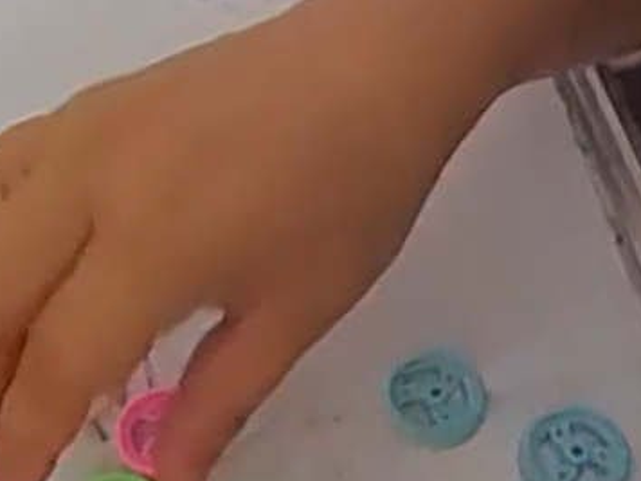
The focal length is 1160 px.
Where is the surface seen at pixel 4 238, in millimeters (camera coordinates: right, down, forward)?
(-73, 0, 263)

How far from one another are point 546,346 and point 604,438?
192 millimetres

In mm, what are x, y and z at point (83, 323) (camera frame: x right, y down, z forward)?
(-51, 18, 248)

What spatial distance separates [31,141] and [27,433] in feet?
0.23

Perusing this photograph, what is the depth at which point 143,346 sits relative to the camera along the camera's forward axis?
254mm

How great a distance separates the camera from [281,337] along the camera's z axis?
27.5 cm

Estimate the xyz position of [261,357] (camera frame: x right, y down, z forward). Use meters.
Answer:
(-0.014, 0.028, 0.275)

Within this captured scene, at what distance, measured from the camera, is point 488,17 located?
300 mm

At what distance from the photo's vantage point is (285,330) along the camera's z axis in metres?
0.28

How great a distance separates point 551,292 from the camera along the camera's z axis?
523 millimetres

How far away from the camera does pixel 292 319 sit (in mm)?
274

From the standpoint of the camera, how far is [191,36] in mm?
445

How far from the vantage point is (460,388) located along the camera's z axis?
1.120ft

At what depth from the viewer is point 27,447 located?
265 millimetres
